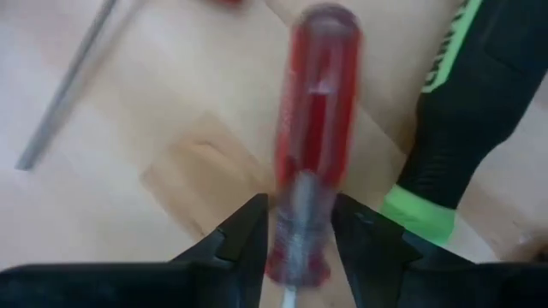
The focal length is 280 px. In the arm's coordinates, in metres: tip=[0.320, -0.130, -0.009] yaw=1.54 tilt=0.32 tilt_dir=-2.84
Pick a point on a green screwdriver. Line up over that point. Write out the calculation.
Green screwdriver: at (463, 111)
Spot straight below the gripper: (302, 204)
Offset right in the image ≈ 0.048 m
Offset up in the image ≈ 0.034 m
Image right, in the arm's axes = (cos(yaw), sin(yaw)) = (cos(1.54), sin(1.54)) = (0.031, 1.000)
Image up, in the arm's axes = (-sin(yaw), cos(yaw)) = (-1.000, 0.031)
Move = offset right × image right + offset up × image up = 0.048 × (0.031, 1.000) + 0.034 × (-1.000, 0.031) = (-0.033, 0.049) m
New position = tip + move = (0.320, -0.130) + (-0.033, 0.049) = (0.287, -0.081) m
Length of the move = √((-0.033)² + 0.049²) = 0.059 m
Lined up before moving (within 0.02 m)? 0.059 ≥ 0.02, so no
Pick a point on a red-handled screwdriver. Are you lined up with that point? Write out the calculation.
Red-handled screwdriver: at (313, 129)
Spot straight below the gripper: (302, 204)
Offset right in the image ≈ 0.003 m
Offset up in the image ≈ 0.029 m
Image right, in the arm's axes = (cos(yaw), sin(yaw)) = (cos(1.54), sin(1.54)) = (0.031, 1.000)
Image up, in the arm's axes = (-sin(yaw), cos(yaw)) = (-1.000, 0.031)
Move = offset right × image right + offset up × image up = 0.003 × (0.031, 1.000) + 0.029 × (-1.000, 0.031) = (-0.029, 0.004) m
New position = tip + move = (0.320, -0.130) + (-0.029, 0.004) = (0.291, -0.126) m
Length of the move = √((-0.029)² + 0.004²) = 0.029 m
Lined up (within 0.02 m)? 0.029 ≥ 0.02, so no
